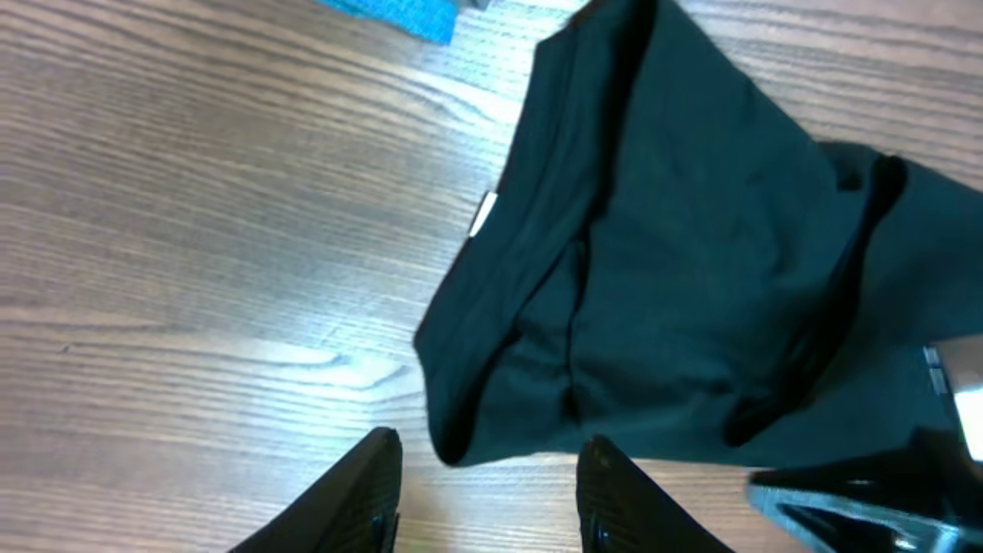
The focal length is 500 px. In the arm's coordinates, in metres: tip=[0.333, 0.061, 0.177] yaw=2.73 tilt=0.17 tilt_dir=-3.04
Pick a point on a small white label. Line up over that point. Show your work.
Small white label: pixel (489, 198)
Spot straight below the gripper: (440, 214)
Offset right in the picture ≈ 0.026 m
Offset up in the picture ≈ 0.008 m
Picture right, in the arm's axes = (cos(yaw), sin(yaw)) = (cos(2.73), sin(2.73)) = (-0.916, 0.400)
Picture up, in the arm's axes = (-sin(yaw), cos(yaw)) = (-0.400, -0.916)
Move = offset right · picture right + offset up · picture up = 0.026 · (-0.916, 0.400) + 0.008 · (-0.400, -0.916) = (-0.027, 0.003) m
Target = tip + move = (0.333, 0.061) + (-0.027, 0.003) = (0.306, 0.064) m
Distance to move = √((-0.027)² + 0.003²) = 0.027 m
Lined up to begin with (within 0.02 m)? 0.027 ≥ 0.02, so no
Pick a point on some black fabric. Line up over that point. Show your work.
Black fabric: pixel (701, 277)
Spot straight below the gripper: (440, 214)
Offset right in the picture ≈ 0.157 m
Offset up in the picture ≈ -0.043 m
Picture right, in the arm's axes = (cos(yaw), sin(yaw)) = (cos(2.73), sin(2.73)) = (-0.916, 0.400)
Picture up, in the arm's axes = (-sin(yaw), cos(yaw)) = (-0.400, -0.916)
Move = offset right · picture right + offset up · picture up = 0.157 · (-0.916, 0.400) + (-0.043) · (-0.400, -0.916) = (-0.127, 0.102) m
Target = tip + move = (0.333, 0.061) + (-0.127, 0.102) = (0.206, 0.163) m
Distance to move = √((-0.127)² + 0.102²) = 0.163 m
Lined up to begin with (within 0.02 m)? 0.163 ≥ 0.02, so no
